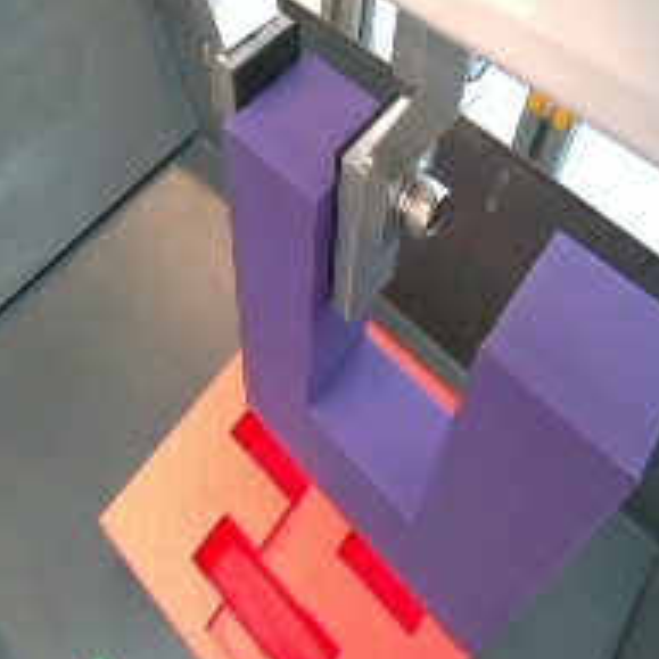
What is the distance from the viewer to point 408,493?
0.155 metres

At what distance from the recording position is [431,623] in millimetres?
346

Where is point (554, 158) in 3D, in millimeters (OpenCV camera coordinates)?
(187, -107, 465)

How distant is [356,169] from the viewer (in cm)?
10.9

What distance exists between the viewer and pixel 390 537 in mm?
166

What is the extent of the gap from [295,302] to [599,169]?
0.417 metres

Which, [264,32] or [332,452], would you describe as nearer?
[264,32]

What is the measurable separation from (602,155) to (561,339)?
433 mm

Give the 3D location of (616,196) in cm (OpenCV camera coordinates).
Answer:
(23.4, -8.2, 46.0)

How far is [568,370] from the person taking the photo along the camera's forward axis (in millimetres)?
99

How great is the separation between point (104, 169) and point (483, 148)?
0.372 m

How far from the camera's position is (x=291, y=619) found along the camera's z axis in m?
0.382

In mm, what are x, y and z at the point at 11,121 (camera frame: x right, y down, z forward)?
(-305, -151, 487)

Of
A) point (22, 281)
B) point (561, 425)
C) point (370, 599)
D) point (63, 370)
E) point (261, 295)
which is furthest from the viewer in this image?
point (22, 281)

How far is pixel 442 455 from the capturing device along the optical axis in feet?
0.410

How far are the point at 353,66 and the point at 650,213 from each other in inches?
10.08

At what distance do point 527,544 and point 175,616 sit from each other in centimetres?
27.7

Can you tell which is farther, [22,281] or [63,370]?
[22,281]

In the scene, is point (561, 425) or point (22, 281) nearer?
point (561, 425)

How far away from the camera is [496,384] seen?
4.00 inches

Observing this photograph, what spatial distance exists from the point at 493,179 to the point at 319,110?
31.8 centimetres

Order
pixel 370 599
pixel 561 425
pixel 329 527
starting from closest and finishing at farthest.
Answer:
pixel 561 425
pixel 370 599
pixel 329 527

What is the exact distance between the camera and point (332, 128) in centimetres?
12.4
